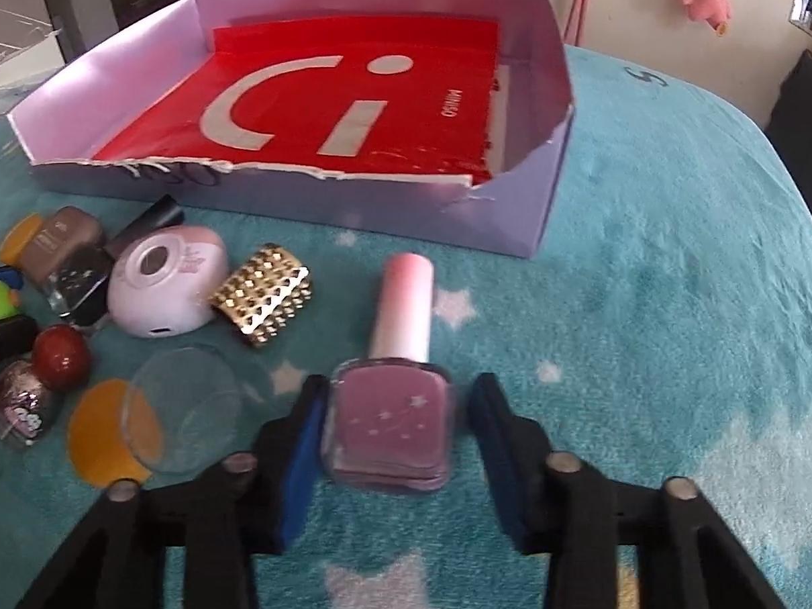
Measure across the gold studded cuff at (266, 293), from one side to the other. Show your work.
Physical span: about 2.5 cm
Edge pixels: (239, 267), (292, 318)
Span in the image = sqrt((292 - 239)^2 + (318 - 267)^2) = 74 px
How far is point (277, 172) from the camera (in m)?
0.136
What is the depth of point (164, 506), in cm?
6.5
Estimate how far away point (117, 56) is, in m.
0.229
